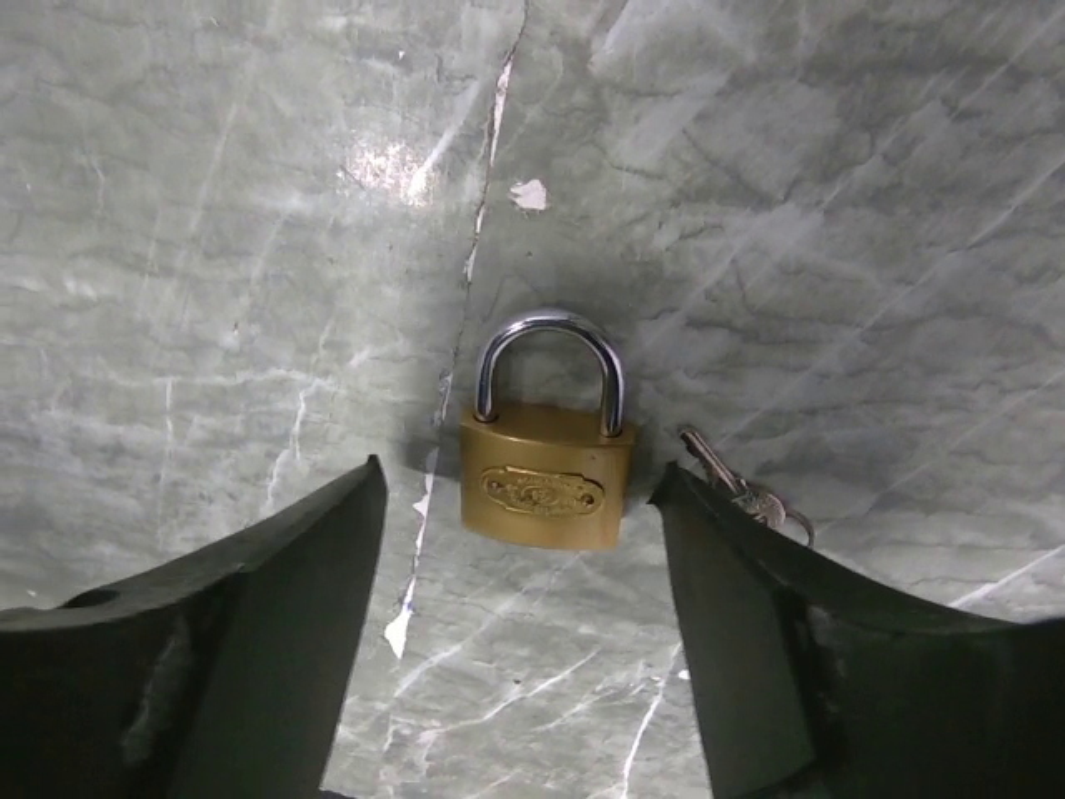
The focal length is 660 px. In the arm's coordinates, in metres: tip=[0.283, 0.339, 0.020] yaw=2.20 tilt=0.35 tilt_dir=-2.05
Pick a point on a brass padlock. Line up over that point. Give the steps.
Brass padlock: pixel (544, 466)
Where the gripper would land: (521, 477)
Gap right in the image ≈ 0.007 m
Gap up in the image ≈ 0.010 m
Image right, in the arm's axes = (cos(yaw), sin(yaw)) = (cos(2.20), sin(2.20)) = (-0.589, 0.808)
Image up, in the arm's axes = (-sin(yaw), cos(yaw)) = (-0.808, -0.589)
Move = gap right × image right + gap up × image up = 0.007 × (-0.589, 0.808) + 0.010 × (-0.808, -0.589) = (-0.012, 0.000) m
New position = tip + move = (0.283, 0.339) + (-0.012, 0.000) = (0.271, 0.339) m
Distance to move = √((-0.012)² + 0.000²) = 0.012 m
Already lined up (within 0.02 m)? 0.012 < 0.02, so yes
